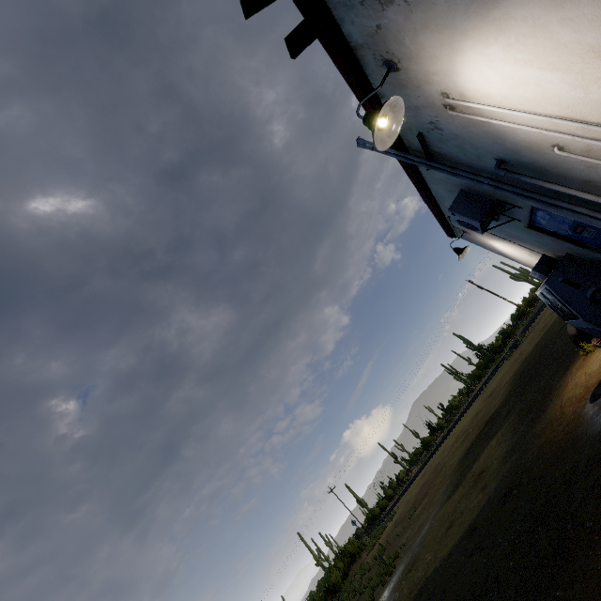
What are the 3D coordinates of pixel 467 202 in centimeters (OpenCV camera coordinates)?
(269, -158, 485)

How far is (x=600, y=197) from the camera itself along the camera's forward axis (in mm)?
2990

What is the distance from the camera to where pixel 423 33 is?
230 centimetres

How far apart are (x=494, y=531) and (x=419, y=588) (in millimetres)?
4040

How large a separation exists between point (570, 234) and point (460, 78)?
144 inches

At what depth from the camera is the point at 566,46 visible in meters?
1.83

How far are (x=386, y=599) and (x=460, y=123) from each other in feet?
48.0

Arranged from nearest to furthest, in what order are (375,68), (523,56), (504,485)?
(523,56) → (375,68) → (504,485)

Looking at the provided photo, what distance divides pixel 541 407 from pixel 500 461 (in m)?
2.00

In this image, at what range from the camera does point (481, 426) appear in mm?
16531

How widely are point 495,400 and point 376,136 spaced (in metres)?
19.9

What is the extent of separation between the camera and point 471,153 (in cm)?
370

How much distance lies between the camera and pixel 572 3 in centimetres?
159

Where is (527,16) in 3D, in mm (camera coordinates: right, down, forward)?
(1341, -1679, 1776)

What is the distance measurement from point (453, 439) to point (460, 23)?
2872 cm

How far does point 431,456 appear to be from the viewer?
31.1 meters

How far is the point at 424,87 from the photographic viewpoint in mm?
2938

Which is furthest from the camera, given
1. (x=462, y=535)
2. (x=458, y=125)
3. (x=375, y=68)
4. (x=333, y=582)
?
(x=333, y=582)

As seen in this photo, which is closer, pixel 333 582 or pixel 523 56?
pixel 523 56

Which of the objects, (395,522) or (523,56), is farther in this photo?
(395,522)

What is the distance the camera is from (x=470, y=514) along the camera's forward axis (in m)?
8.15

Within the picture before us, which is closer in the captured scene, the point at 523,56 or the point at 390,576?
the point at 523,56

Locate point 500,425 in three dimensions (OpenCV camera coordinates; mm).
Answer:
(7928, 4957, 11883)
